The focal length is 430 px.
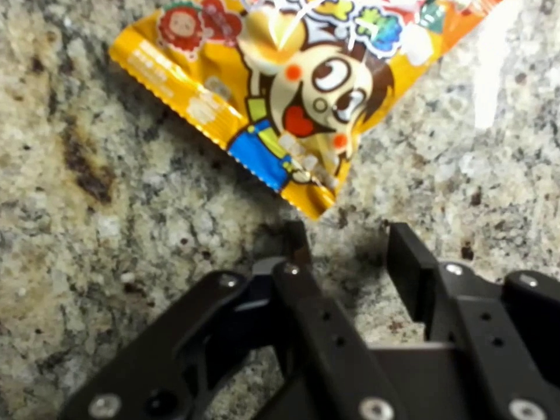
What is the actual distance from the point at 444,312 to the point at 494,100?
99mm

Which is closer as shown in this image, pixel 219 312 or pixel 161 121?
pixel 219 312

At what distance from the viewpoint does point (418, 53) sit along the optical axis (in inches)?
5.77

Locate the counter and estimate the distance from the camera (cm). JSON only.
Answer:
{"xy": [72, 262], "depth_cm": 16.2}

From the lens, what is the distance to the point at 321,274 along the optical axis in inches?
6.92

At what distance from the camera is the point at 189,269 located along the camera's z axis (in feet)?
0.553

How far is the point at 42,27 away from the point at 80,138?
0.039m

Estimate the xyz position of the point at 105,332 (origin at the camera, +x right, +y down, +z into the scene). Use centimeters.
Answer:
(-6.9, 4.9, 16.9)

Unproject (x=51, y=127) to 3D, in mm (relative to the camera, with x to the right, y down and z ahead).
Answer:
(-82, -30, 152)

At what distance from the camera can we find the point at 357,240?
17.5cm

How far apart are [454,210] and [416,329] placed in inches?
2.11

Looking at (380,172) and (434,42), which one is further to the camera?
(380,172)

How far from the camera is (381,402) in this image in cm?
7.1

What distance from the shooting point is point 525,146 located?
6.94 inches

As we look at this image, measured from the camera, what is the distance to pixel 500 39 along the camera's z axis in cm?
16.7

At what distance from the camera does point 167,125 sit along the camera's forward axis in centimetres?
15.7

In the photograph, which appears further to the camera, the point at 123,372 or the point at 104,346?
the point at 104,346

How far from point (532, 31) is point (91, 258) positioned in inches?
7.54
